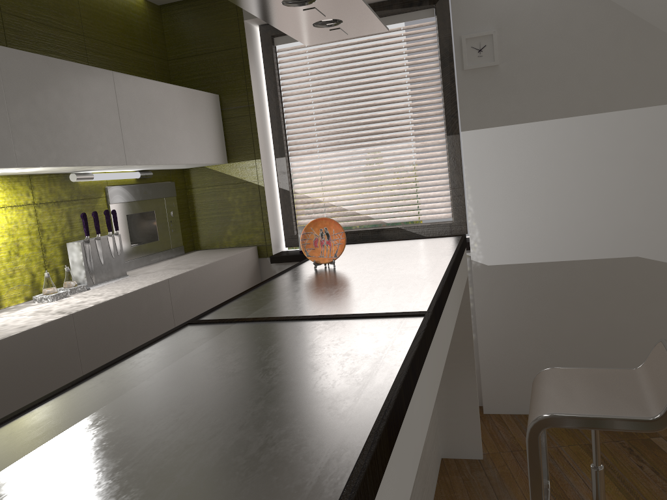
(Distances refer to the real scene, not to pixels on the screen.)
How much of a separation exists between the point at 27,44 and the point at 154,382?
218cm

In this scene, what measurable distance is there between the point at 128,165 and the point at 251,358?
1.85 metres

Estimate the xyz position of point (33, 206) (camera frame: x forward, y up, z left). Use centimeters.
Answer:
(257, 19, 134)

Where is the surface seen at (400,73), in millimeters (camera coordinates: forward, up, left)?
(14974, 4567, -1731)

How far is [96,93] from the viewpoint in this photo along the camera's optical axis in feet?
8.27

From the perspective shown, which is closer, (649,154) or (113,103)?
(113,103)

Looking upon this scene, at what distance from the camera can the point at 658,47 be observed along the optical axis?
288 cm

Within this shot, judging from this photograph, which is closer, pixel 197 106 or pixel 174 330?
pixel 174 330

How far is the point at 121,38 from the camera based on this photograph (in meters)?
3.27

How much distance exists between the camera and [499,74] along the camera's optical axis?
3.09 metres

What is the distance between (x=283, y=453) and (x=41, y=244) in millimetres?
2256

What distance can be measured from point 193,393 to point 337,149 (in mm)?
2856

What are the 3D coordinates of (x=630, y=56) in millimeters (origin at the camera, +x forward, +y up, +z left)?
(2914, 978, -1500)

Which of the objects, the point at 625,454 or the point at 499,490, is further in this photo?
the point at 625,454

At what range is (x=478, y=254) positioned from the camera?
129 inches

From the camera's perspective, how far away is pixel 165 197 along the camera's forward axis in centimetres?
357

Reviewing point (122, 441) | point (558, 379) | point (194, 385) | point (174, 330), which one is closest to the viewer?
point (122, 441)

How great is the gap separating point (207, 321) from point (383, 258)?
0.98m

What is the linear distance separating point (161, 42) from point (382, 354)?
10.5 ft

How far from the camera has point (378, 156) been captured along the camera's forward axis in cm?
364

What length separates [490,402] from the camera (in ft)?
11.1

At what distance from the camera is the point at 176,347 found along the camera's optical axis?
51.9 inches

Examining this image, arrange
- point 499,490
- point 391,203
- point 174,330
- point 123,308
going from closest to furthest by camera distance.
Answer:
point 174,330, point 123,308, point 499,490, point 391,203
